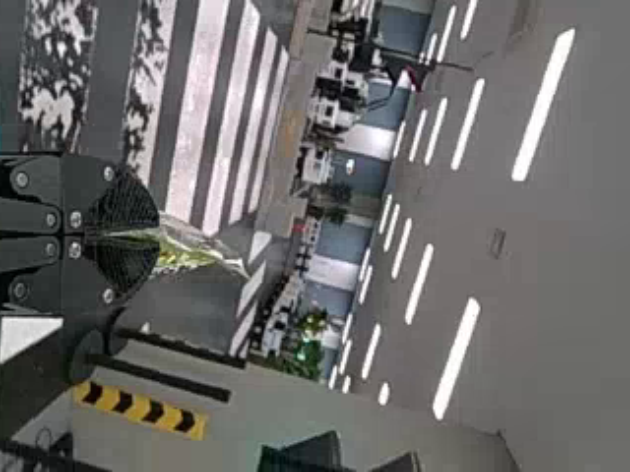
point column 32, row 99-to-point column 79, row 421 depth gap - 2.9 feet
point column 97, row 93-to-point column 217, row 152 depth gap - 6.5 feet
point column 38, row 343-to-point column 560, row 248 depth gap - 3.0 feet
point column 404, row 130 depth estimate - 43.3 feet
